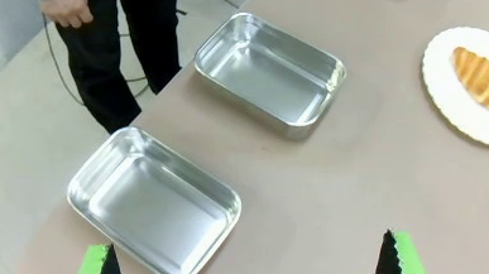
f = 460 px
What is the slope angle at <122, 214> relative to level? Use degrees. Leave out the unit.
0
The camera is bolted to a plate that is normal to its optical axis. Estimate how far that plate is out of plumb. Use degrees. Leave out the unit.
62
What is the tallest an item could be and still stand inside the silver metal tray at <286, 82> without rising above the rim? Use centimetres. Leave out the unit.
5
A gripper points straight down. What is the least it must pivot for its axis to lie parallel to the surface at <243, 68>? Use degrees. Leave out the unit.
87
